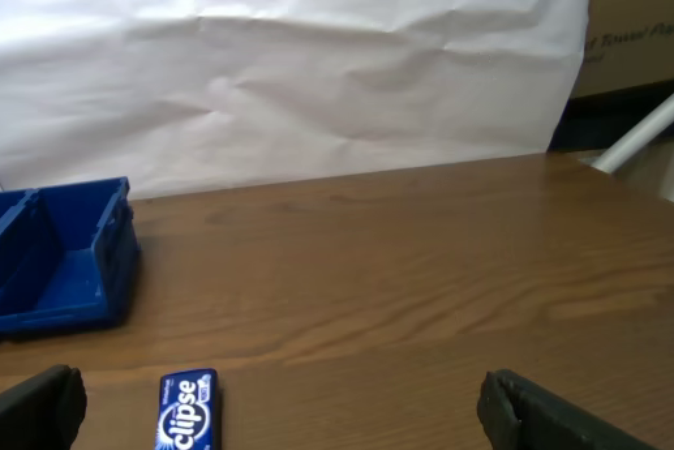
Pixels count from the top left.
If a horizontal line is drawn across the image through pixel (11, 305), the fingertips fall below it.
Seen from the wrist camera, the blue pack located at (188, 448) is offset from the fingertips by 58 millimeters left.
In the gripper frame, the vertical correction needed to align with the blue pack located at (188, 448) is 150 millimeters down.
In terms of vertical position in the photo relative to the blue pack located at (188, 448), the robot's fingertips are further up.
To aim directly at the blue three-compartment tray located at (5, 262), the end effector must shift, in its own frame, down.
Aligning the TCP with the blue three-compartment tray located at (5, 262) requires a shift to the left.
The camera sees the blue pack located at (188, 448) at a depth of 247 millimeters.
